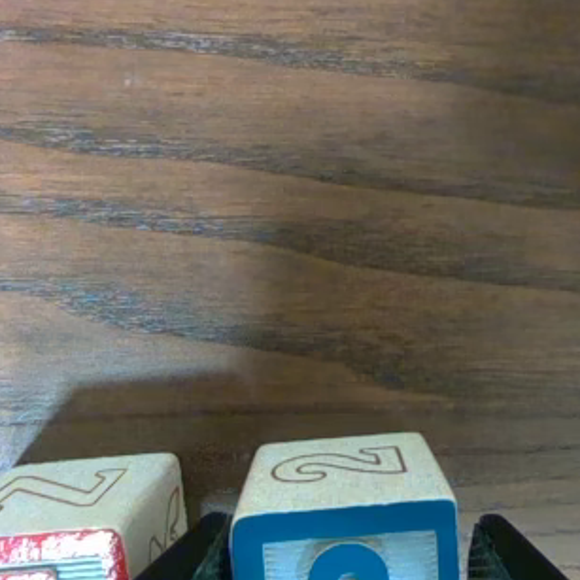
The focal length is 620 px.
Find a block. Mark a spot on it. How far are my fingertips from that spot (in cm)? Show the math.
Where the fingertips would meet: at (341, 547), depth ≈ 9.5 cm
Block: at (346, 516), depth ≈ 7.9 cm
Forward = object depth - fingertip depth = 7.9 - 9.5 = -1.6 cm
Right of the fingertips ≈ 0.1 cm
Down from the fingertips ≈ -1.0 cm
Distance = sqrt(forward^2 + right^2 + down^2) = sqrt((-1.6)^2 + 0.1^2 + (-1.0)^2) = 1.9 cm
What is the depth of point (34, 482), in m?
0.096
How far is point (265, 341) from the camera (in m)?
0.106
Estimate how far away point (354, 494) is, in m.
0.083
